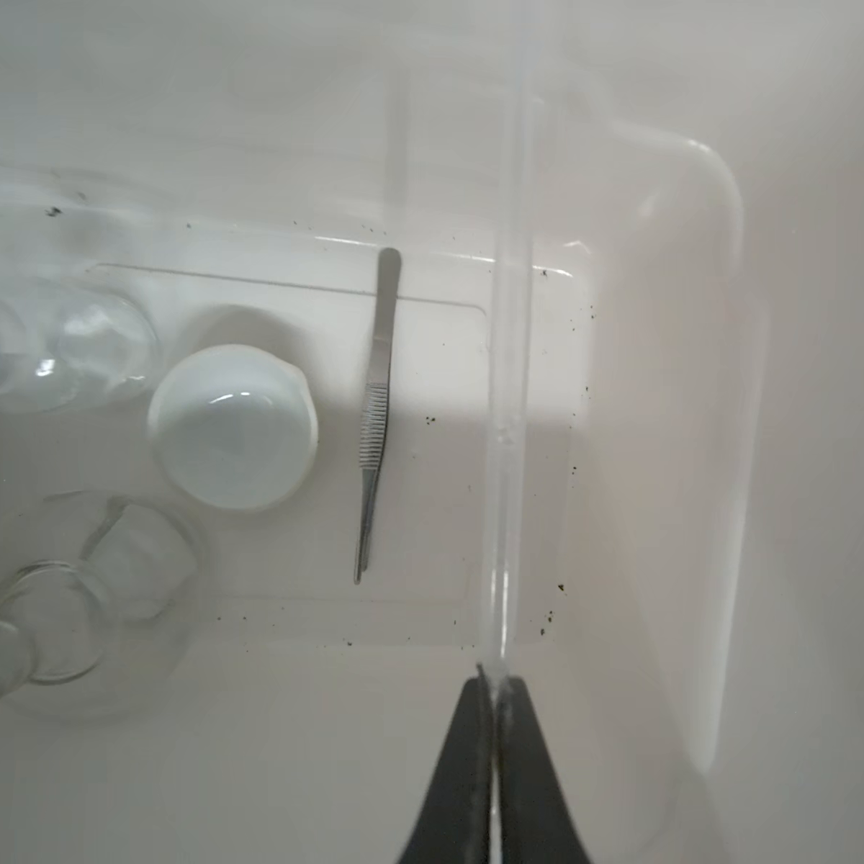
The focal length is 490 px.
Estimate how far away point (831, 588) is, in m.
0.10
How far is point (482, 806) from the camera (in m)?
0.07
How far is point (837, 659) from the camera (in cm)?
9.9
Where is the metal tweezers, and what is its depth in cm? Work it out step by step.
Location: (390, 262)
Edges: (358, 583), (391, 248)
Apparent size = √((391 − 358)² + (583 − 248)²) = 337 px
Real size ≈ 15.1 cm
Distance from the camera = focal length × real size ÷ apparent size = 490 × 15.1 ÷ 337 = 22.0 cm
